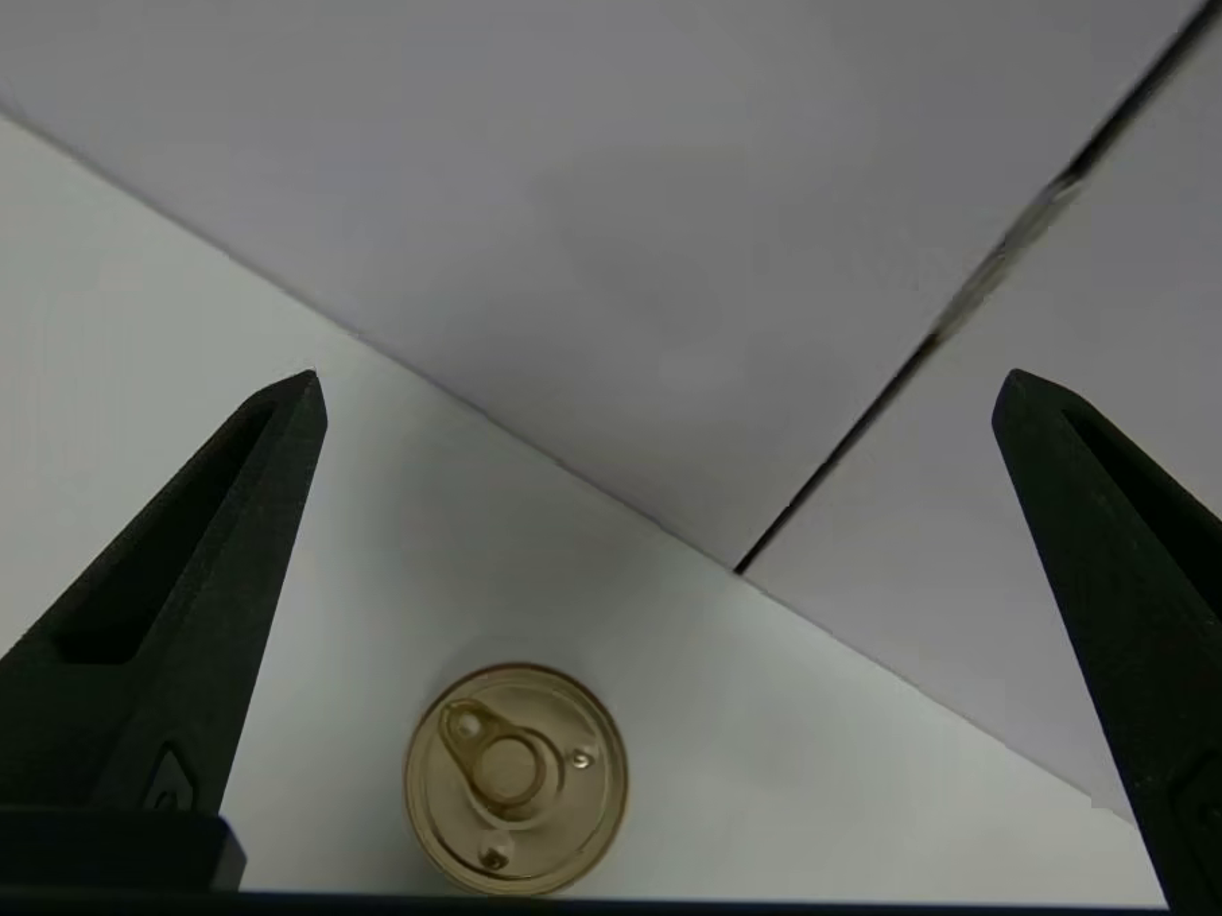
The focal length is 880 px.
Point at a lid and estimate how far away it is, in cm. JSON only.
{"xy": [516, 763], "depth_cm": 25.8}
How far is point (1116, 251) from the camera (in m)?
0.16
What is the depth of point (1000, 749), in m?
0.32
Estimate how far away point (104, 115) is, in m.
0.35
